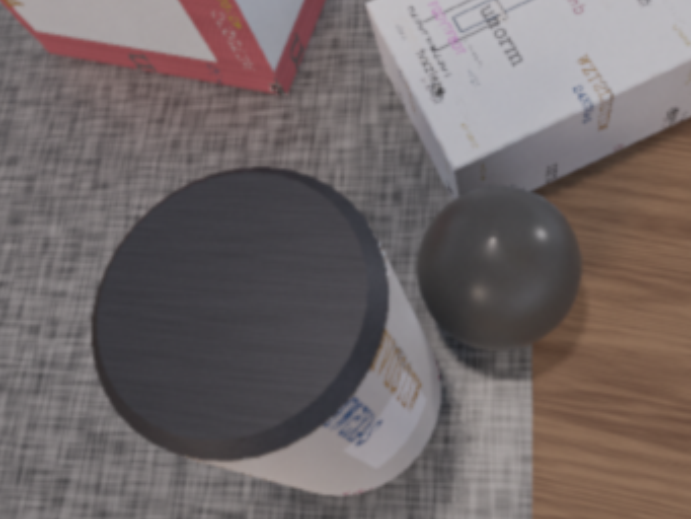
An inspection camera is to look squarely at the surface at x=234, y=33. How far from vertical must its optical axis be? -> about 90°
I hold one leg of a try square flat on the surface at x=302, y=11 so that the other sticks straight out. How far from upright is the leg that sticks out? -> about 90°
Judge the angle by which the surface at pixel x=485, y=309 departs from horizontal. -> about 50°
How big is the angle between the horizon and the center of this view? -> about 63°
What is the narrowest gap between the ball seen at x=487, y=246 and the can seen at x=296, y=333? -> about 0.5 centimetres
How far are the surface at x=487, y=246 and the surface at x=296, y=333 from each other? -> about 8.0 centimetres
